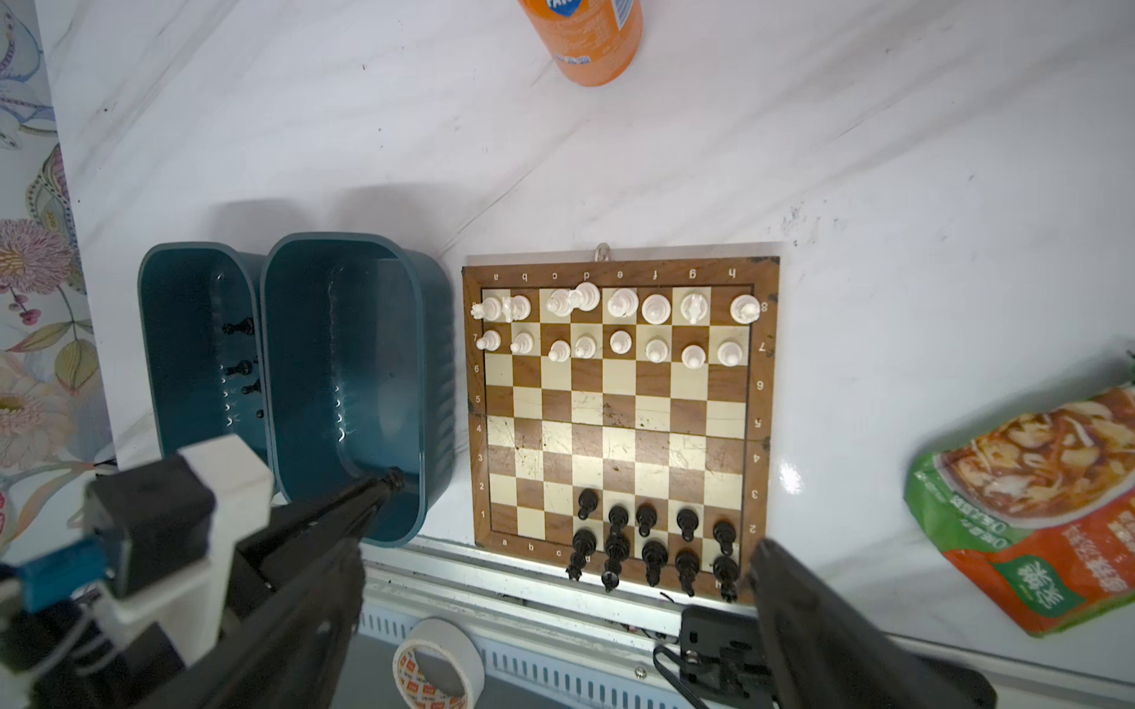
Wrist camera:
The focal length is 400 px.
Rotate the picture so its right edge becomes the top. Is the black pawn @ 687,518 now above or below the tape roll? -> above
With x set to the black pawn @ 687,518's center column, would img[:, x:] contain the tape roll's center? -> no
If a scanner read this picture from top to bottom, which of the white pawn @ 490,341 or the tape roll would get scanned first? -> the white pawn
